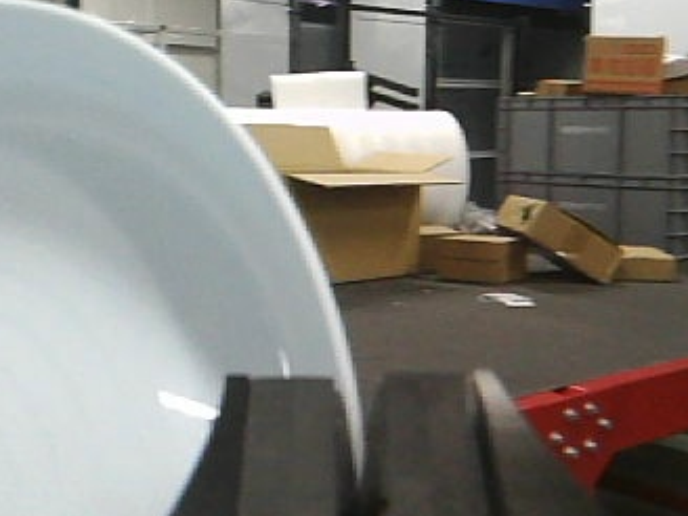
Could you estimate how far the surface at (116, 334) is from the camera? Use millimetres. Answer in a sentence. The photo places the surface at (116, 334) at a depth of 156 mm.
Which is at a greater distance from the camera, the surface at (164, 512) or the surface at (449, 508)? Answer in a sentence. Ranking the surface at (164, 512) and the surface at (449, 508) by depth, the farther comes out as the surface at (164, 512).
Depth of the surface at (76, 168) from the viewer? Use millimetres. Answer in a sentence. The distance between the lens and the surface at (76, 168) is 161 mm.
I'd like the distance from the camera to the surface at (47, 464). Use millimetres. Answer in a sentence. The distance between the camera and the surface at (47, 464) comes out to 159 mm.
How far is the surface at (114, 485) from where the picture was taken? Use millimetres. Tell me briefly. The camera depth at the surface at (114, 485) is 155 mm.
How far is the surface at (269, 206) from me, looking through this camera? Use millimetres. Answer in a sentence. The distance between the camera and the surface at (269, 206) comes out to 147 mm.
